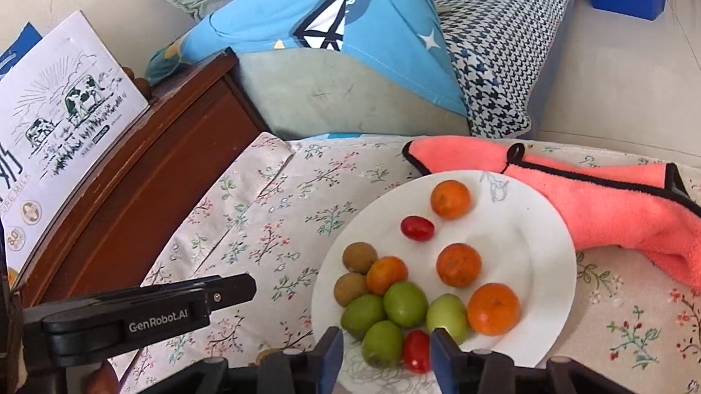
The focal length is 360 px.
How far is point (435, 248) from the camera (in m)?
0.287
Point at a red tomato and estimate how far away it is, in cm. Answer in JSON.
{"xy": [417, 228], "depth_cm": 29.0}
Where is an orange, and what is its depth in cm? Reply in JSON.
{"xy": [450, 199], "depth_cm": 27.5}
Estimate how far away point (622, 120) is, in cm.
72.5
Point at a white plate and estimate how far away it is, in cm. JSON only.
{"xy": [535, 235], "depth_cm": 24.5}
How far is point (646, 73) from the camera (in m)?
0.793
